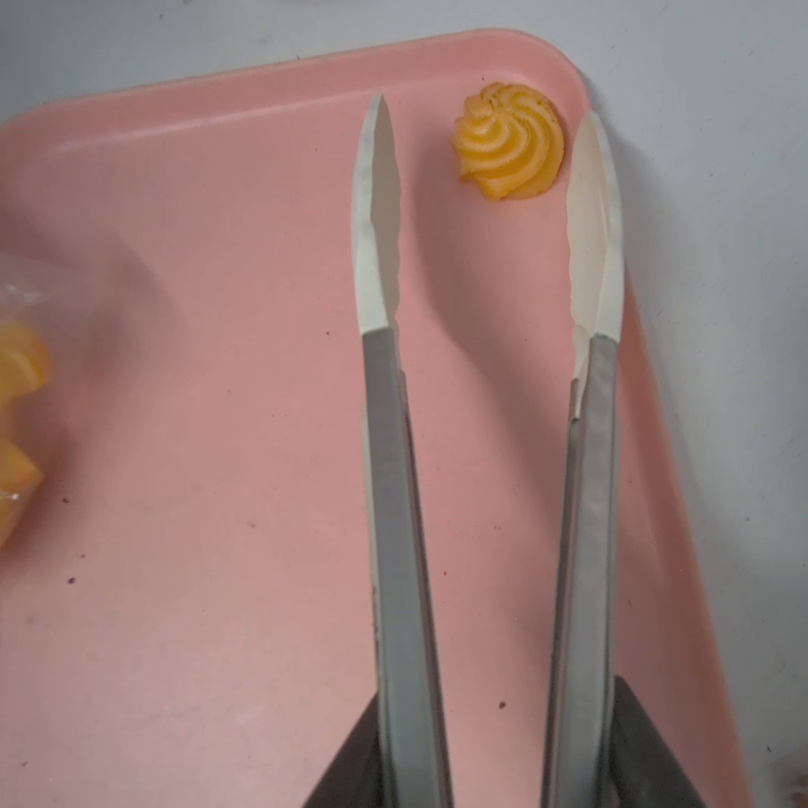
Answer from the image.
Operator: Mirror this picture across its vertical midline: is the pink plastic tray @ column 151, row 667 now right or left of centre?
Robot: right
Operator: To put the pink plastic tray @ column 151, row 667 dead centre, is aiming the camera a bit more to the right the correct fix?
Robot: no
